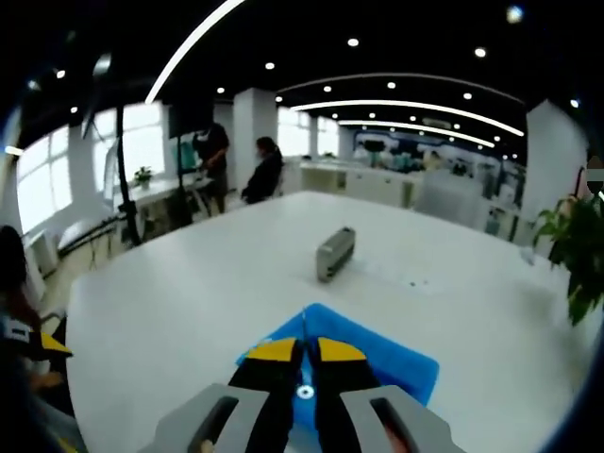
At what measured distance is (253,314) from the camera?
0.936ft

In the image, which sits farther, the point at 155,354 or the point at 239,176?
the point at 239,176

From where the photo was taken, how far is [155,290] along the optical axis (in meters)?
0.311

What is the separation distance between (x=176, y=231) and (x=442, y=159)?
5.748 metres

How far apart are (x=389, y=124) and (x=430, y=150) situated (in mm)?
1375

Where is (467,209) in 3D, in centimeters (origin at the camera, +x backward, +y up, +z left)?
(-103.5, 21.1, -112.9)

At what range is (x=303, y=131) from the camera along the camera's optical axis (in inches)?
204.43

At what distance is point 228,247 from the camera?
1.583ft

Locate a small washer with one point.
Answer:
[304, 391]

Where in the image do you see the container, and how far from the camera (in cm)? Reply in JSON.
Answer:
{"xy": [396, 362], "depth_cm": 17.2}

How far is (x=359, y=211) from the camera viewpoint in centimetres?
77.0

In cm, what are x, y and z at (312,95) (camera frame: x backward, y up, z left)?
(-390.3, 349.1, -19.4)

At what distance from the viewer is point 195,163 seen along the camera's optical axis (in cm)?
138.9

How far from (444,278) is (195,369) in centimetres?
48.2

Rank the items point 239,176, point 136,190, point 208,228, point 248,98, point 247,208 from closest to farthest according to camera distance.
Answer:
point 208,228, point 247,208, point 136,190, point 248,98, point 239,176

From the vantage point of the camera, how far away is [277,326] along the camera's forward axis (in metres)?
0.268

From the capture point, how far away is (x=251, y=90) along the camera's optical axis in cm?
291.7

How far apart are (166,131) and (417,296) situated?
15.424ft

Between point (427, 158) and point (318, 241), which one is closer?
point (318, 241)
